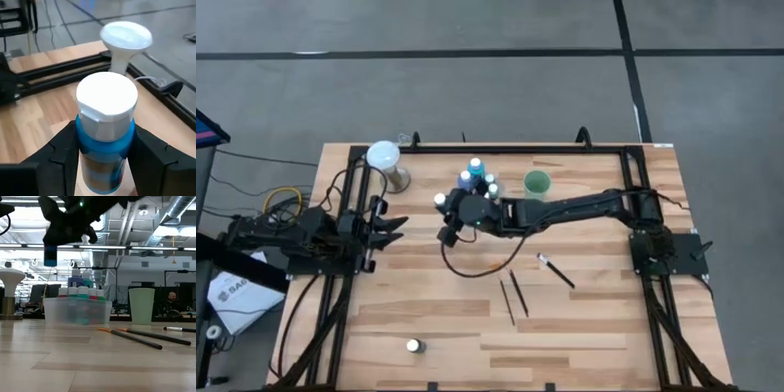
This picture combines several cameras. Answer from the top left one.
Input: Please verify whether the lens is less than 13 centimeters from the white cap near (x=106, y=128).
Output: yes
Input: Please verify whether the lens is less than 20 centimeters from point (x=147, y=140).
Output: yes
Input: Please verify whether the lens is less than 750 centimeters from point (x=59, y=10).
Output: yes
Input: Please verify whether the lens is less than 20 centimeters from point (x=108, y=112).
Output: yes
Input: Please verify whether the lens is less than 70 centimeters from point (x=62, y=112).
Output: yes
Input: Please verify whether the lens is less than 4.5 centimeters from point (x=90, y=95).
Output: no
